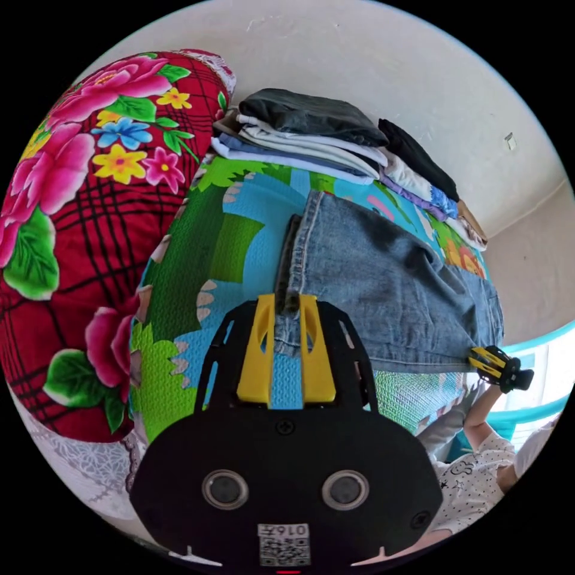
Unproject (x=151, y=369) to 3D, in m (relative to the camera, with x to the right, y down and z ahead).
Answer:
(-0.186, 0.103, 0.167)

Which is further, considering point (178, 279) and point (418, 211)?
point (418, 211)

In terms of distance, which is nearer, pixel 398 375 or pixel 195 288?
pixel 195 288

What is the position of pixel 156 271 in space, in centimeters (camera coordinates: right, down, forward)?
(-19.9, -3.2, 20.6)

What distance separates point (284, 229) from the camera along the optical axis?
0.988 ft

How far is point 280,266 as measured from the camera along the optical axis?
27.0 centimetres

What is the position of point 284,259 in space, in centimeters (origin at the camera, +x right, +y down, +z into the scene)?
(-0.9, -5.5, 27.6)

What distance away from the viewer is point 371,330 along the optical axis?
0.28 meters

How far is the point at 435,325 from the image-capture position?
30.8 centimetres

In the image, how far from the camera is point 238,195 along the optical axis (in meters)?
0.30

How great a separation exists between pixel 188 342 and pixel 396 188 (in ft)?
2.47

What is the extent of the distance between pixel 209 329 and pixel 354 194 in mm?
477

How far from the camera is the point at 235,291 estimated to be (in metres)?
0.24

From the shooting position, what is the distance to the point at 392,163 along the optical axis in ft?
1.33

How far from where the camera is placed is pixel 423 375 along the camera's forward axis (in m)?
0.28

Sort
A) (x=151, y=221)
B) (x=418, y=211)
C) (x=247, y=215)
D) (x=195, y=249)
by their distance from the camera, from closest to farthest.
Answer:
(x=151, y=221)
(x=195, y=249)
(x=247, y=215)
(x=418, y=211)

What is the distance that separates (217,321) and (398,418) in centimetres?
38.8

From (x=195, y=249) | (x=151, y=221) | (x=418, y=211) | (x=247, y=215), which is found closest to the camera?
(x=151, y=221)

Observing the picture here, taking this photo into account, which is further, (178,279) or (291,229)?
(291,229)

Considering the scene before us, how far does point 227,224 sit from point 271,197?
0.12 metres

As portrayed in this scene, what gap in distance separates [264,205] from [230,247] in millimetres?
121

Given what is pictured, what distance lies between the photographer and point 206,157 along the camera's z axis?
1.041 feet

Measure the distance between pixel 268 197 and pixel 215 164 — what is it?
0.17 meters
